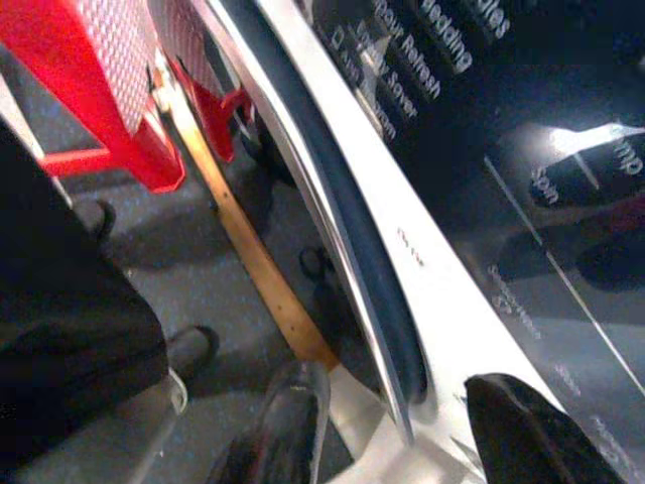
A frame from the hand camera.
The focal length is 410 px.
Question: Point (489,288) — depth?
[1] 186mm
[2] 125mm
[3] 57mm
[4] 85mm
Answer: 2

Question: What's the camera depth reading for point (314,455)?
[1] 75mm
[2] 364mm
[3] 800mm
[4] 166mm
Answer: 1

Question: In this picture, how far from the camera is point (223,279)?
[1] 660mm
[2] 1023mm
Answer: 1

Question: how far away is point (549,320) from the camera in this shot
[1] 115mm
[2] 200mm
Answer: 1

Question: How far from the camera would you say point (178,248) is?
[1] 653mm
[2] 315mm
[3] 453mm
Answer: 1

